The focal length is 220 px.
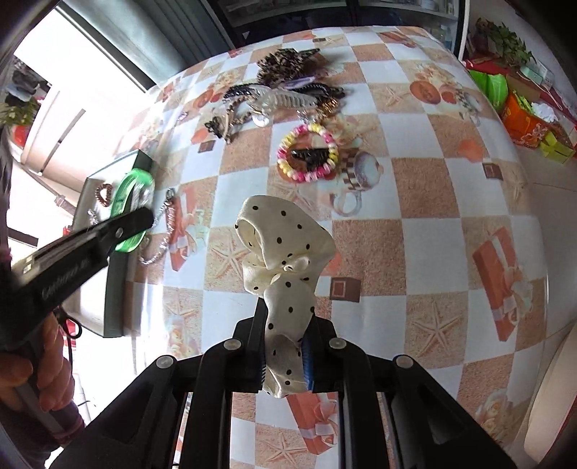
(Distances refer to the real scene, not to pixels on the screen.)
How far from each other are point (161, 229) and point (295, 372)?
0.810ft

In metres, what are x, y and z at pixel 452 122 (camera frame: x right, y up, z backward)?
(0.199, 0.144, -0.171)

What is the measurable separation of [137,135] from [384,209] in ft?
1.592

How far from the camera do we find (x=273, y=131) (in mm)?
242

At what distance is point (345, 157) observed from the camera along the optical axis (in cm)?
20.6

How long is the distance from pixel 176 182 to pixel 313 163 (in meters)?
0.190

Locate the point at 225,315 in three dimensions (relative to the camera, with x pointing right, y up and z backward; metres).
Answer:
(-0.056, -0.067, -0.203)

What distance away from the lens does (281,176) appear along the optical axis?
22.2cm

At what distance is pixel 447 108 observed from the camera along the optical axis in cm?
17.5

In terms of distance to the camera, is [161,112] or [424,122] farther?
[161,112]

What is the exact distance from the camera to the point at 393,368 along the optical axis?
61mm

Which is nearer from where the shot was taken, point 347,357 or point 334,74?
point 347,357

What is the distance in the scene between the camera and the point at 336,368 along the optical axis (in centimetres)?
6.9

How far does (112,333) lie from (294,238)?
0.295 metres

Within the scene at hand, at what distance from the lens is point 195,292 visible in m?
0.219

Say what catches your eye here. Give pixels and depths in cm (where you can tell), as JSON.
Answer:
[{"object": "cream polka-dot scrunchie", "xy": [285, 245], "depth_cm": 10.5}, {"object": "silver keychain chain", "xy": [170, 222]}]

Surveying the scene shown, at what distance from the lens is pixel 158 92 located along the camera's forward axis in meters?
0.400

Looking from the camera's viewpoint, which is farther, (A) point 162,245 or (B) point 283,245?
(A) point 162,245
